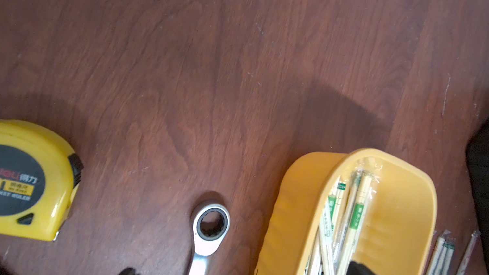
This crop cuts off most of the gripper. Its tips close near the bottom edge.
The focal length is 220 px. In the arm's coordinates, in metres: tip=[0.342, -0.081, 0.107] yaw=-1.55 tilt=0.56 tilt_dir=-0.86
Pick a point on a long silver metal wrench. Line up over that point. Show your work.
Long silver metal wrench: pixel (210, 221)
Going straight down, the gripper lands at: (197, 198)
Offset right in the image ≈ 0.011 m
Offset up in the image ≈ -0.020 m
Image right, in the arm's axes = (cos(yaw), sin(yaw)) = (cos(-1.55), sin(-1.55)) = (0.021, -1.000)
Image up, in the arm's axes = (-sin(yaw), cos(yaw)) = (1.000, 0.021)
Move = offset right * image right + offset up * image up = 0.011 * (0.021, -1.000) + (-0.020) * (1.000, 0.021) = (-0.020, -0.011) m
Target = tip + move = (0.342, -0.081) + (-0.020, -0.011) = (0.322, -0.092) m
Length of the move = sqrt((-0.020)^2 + (-0.011)^2) = 0.023 m
Lined up already (within 0.02 m)? 0.023 >= 0.02, so no
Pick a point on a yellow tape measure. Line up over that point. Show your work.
Yellow tape measure: pixel (9, 168)
Going straight down, the gripper lands at: (197, 198)
Offset right in the image ≈ -0.098 m
Offset up in the image ≈ 0.039 m
Image right, in the arm's axes = (cos(yaw), sin(yaw)) = (cos(-1.55), sin(-1.55)) = (0.021, -1.000)
Image up, in the arm's axes = (-sin(yaw), cos(yaw)) = (1.000, 0.021)
Move = offset right * image right + offset up * image up = -0.098 * (0.021, -1.000) + 0.039 * (1.000, 0.021) = (0.037, 0.099) m
Target = tip + move = (0.342, -0.081) + (0.037, 0.099) = (0.379, 0.018) m
Length of the move = sqrt(0.037^2 + 0.099^2) = 0.106 m
Lined up already (within 0.02 m)? 0.106 >= 0.02, so no
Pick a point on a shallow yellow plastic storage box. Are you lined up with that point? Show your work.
Shallow yellow plastic storage box: pixel (397, 234)
Going straight down, the gripper lands at: (197, 198)
Offset right in the image ≈ 0.207 m
Offset up in the image ≈ -0.059 m
Image right, in the arm's axes = (cos(yaw), sin(yaw)) = (cos(-1.55), sin(-1.55)) = (0.021, -1.000)
Image up, in the arm's axes = (-sin(yaw), cos(yaw)) = (1.000, 0.021)
Move = offset right * image right + offset up * image up = 0.207 * (0.021, -1.000) + (-0.059) * (1.000, 0.021) = (-0.055, -0.208) m
Target = tip + move = (0.342, -0.081) + (-0.055, -0.208) = (0.287, -0.289) m
Length of the move = sqrt((-0.055)^2 + (-0.208)^2) = 0.215 m
Lined up (within 0.02 m)? 0.215 >= 0.02, so no
